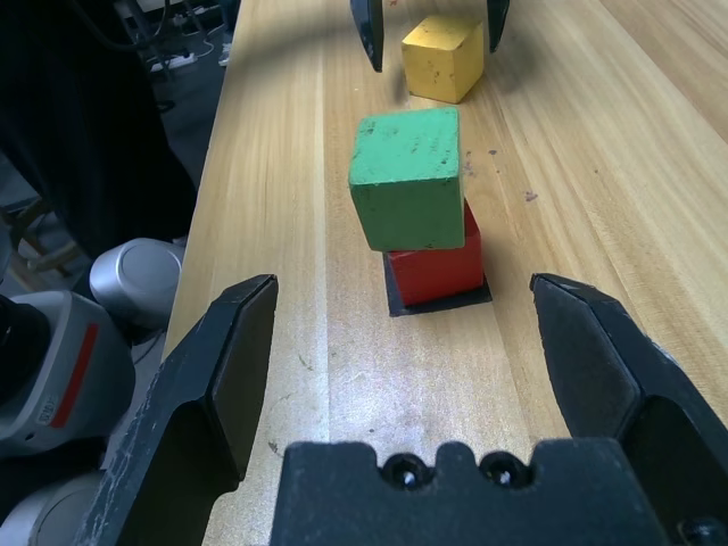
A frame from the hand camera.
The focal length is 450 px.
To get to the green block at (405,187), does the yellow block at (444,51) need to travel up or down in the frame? down
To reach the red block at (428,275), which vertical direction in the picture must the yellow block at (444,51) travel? down
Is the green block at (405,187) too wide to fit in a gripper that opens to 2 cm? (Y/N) Y
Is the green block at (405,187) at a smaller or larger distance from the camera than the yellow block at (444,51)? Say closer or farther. closer
